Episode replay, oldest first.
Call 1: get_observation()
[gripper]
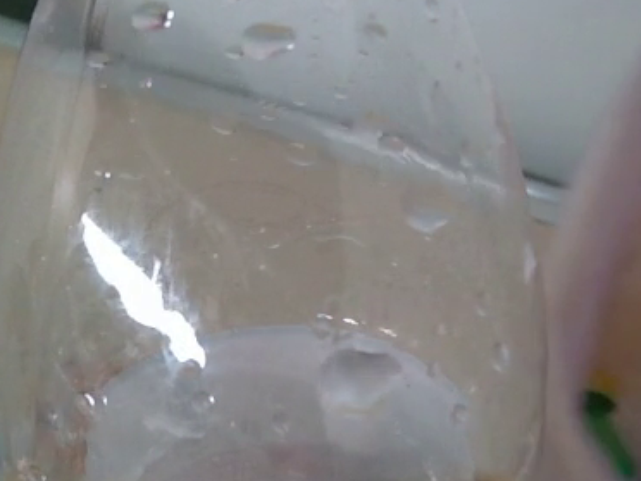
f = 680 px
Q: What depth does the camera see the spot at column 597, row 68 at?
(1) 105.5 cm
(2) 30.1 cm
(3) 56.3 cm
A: (3) 56.3 cm
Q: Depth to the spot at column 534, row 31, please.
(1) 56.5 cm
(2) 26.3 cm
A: (1) 56.5 cm
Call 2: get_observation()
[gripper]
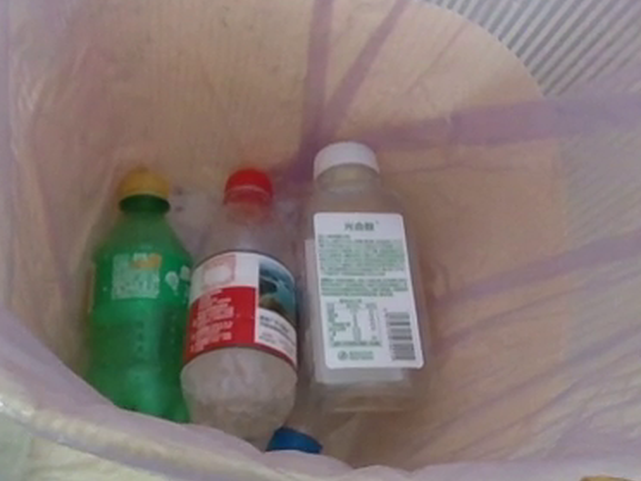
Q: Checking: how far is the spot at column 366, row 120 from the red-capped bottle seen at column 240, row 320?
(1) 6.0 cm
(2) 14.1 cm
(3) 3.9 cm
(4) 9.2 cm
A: (2) 14.1 cm
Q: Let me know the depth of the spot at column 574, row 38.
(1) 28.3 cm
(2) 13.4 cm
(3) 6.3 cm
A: (1) 28.3 cm
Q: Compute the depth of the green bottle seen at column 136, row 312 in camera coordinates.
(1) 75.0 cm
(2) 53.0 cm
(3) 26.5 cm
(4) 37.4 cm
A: (4) 37.4 cm
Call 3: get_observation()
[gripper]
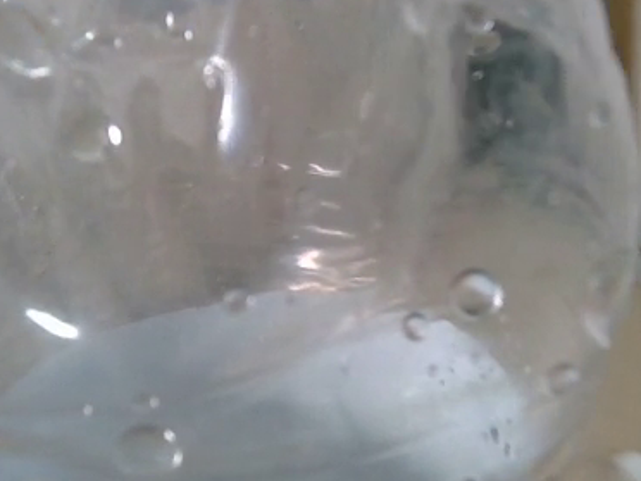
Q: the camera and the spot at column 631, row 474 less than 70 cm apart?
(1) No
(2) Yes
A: (2) Yes
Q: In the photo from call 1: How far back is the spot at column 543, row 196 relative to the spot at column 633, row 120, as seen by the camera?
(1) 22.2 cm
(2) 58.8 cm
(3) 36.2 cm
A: (3) 36.2 cm
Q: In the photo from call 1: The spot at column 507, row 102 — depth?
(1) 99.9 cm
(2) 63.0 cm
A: (2) 63.0 cm
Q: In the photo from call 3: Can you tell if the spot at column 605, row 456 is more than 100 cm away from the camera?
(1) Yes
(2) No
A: (2) No
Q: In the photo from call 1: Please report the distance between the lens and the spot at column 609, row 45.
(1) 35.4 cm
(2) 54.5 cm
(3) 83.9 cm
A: (2) 54.5 cm
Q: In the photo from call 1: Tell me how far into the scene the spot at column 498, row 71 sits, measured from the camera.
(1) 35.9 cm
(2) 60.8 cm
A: (2) 60.8 cm
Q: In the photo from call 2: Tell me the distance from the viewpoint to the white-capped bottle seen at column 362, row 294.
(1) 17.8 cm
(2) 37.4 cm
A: (2) 37.4 cm
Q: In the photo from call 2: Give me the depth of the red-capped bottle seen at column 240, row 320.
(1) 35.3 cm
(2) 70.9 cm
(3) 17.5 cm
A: (1) 35.3 cm
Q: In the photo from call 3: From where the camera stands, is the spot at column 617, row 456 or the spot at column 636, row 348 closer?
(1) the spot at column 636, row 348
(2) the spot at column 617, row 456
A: (2) the spot at column 617, row 456
